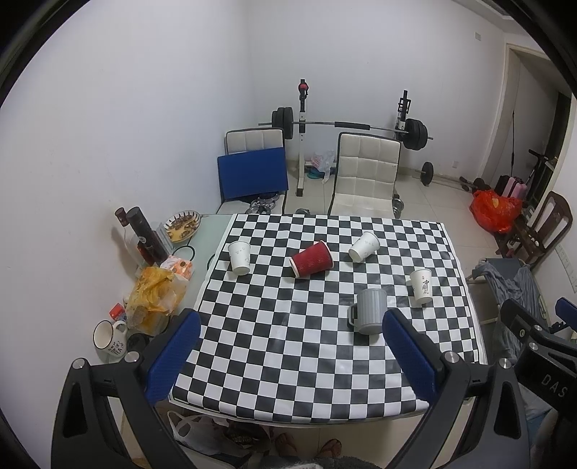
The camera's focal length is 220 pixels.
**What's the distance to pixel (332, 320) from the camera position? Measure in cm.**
55.9 centimetres

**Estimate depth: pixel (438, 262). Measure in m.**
0.657 metres

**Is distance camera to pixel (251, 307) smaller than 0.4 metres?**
no

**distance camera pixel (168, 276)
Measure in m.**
0.494 metres

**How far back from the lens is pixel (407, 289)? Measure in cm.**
60.3 centimetres

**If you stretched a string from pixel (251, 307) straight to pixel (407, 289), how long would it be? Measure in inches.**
18.6 inches

